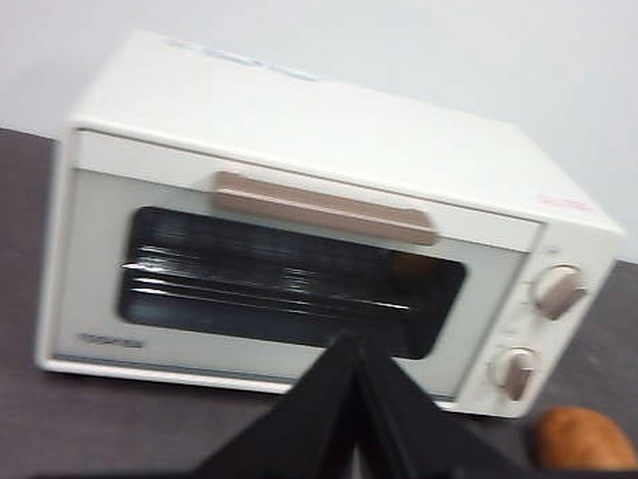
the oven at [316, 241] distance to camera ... 15.5 in
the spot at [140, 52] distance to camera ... 18.0 in
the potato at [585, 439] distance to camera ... 17.8 in
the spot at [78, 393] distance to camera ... 17.4 in
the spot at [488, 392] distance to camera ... 18.7 in
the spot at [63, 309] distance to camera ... 15.8 in
